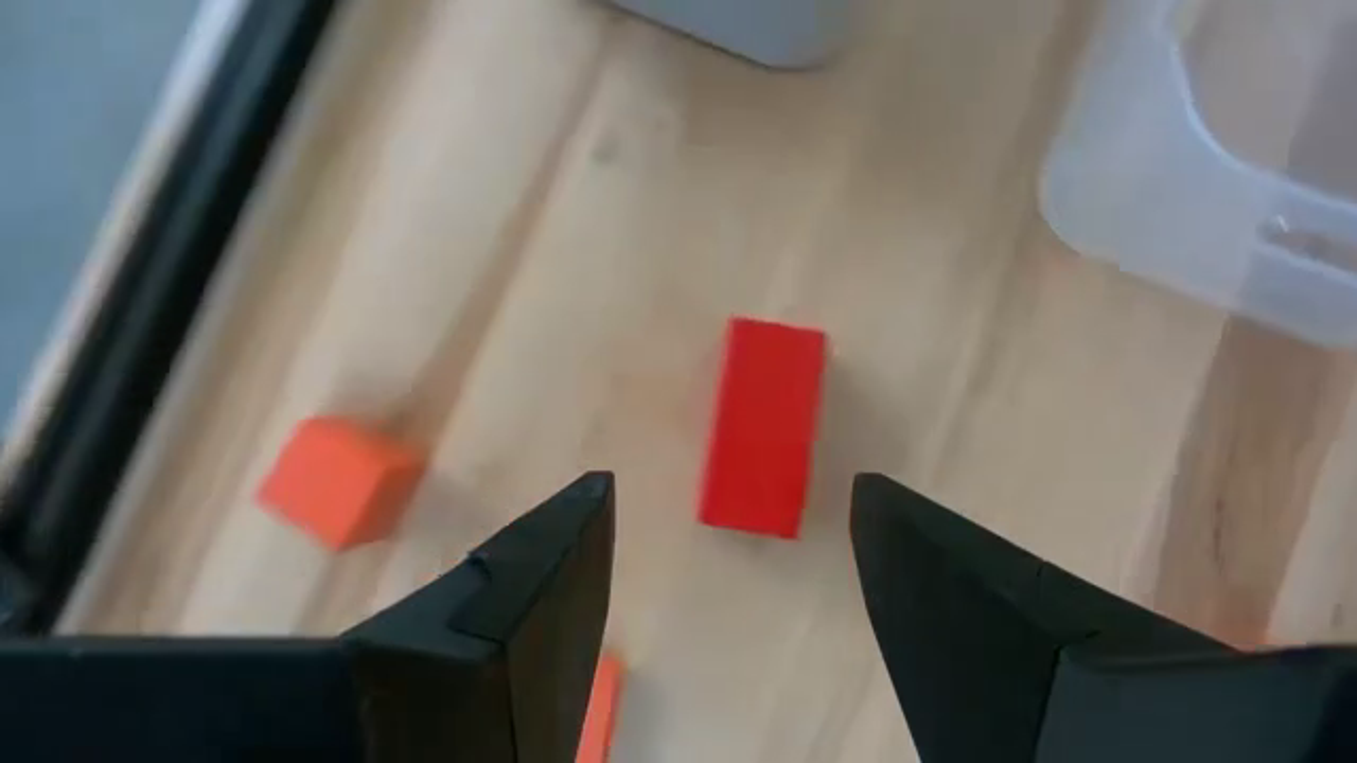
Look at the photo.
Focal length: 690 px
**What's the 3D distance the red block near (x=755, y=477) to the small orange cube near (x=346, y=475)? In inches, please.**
5 inches

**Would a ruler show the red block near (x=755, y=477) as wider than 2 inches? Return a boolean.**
false

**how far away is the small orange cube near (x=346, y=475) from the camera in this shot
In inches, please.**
8 inches

